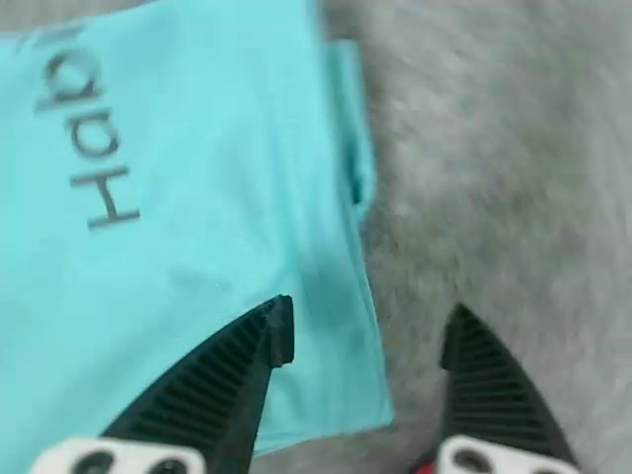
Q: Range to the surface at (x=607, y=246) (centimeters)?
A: 20.0 cm, roughly.
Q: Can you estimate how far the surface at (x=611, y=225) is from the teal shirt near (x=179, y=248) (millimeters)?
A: Straight line: 185 mm.
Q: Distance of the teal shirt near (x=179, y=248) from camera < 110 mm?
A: no
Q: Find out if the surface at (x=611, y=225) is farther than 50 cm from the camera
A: no
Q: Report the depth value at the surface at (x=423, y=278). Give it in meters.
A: The depth is 0.189 m.
